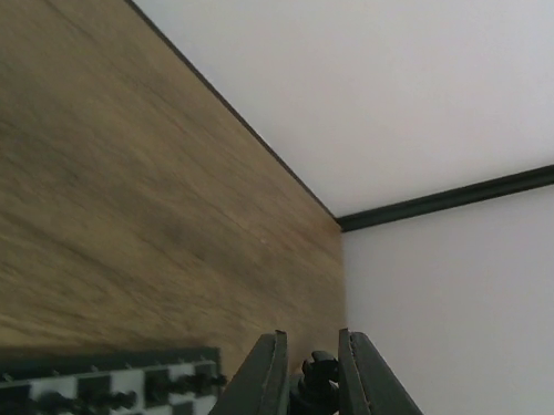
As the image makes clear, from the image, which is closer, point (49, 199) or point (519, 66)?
point (49, 199)

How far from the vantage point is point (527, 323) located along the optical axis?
2.372 feet

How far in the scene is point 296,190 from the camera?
2.585 feet

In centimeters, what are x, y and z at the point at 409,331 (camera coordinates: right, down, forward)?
(25.5, 23.9, 82.2)

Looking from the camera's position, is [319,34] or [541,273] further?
[541,273]

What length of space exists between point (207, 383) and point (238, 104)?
0.42 metres

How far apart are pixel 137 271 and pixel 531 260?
0.69m

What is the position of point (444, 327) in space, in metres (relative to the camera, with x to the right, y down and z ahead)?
(0.315, 0.224, 0.793)

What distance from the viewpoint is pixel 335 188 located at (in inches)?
34.77

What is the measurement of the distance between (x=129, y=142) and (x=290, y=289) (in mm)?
344

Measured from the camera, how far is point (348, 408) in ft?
0.24

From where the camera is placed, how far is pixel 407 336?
0.82 m

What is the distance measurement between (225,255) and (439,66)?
0.40m

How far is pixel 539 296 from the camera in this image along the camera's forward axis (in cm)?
73.3

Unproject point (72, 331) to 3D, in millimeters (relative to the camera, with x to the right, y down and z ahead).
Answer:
(-158, 96, 350)

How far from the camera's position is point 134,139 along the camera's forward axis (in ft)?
1.51

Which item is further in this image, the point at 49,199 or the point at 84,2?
the point at 84,2

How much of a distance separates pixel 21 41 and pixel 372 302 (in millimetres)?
738

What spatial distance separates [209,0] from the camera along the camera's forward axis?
0.53 meters

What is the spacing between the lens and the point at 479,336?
75.4cm

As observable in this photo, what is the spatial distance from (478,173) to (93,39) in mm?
705

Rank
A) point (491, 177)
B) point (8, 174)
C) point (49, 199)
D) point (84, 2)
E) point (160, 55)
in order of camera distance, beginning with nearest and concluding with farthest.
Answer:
point (8, 174), point (49, 199), point (84, 2), point (160, 55), point (491, 177)

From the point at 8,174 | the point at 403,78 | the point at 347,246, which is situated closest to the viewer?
the point at 8,174
